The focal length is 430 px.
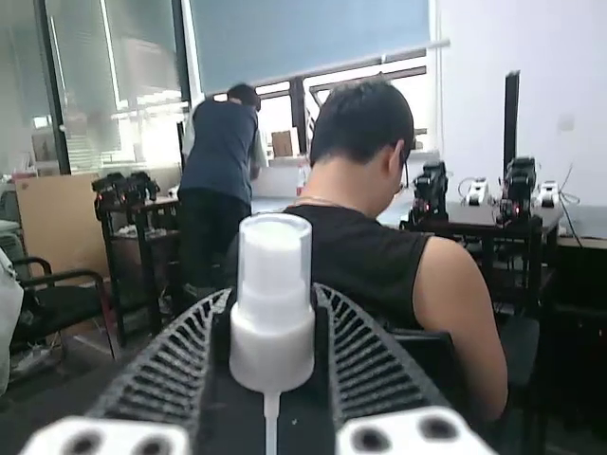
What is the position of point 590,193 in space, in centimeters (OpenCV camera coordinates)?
(127.9, -12.7, 189.1)

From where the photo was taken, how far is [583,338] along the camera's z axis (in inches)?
60.12

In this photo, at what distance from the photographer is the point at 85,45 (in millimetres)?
3004

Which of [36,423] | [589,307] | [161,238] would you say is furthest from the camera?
[161,238]

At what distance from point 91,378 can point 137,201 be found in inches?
60.49

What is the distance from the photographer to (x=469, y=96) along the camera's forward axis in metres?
2.149

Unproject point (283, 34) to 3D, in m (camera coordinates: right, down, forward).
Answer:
(-0.093, -1.185, 2.721)

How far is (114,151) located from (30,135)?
0.515m

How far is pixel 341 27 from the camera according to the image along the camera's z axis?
2466 mm

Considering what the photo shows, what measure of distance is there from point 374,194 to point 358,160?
0.214 feet

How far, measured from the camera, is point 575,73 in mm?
1860

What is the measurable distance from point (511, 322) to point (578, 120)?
130.6 cm

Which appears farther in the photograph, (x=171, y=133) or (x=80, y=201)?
(x=171, y=133)

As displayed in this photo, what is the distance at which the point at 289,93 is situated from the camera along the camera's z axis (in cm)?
275.3

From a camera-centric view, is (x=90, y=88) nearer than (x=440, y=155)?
No

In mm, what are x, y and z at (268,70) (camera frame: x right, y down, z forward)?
(-190, -1003, 2842)

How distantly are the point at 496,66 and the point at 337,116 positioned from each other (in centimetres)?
168.9

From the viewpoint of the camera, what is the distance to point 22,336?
1.578 metres

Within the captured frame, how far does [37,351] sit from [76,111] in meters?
1.671

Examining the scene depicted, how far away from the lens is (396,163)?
2.402 feet

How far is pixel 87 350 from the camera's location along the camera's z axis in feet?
7.150

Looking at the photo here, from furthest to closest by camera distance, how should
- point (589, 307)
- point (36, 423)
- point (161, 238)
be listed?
point (161, 238)
point (589, 307)
point (36, 423)

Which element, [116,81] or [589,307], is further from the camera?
[116,81]
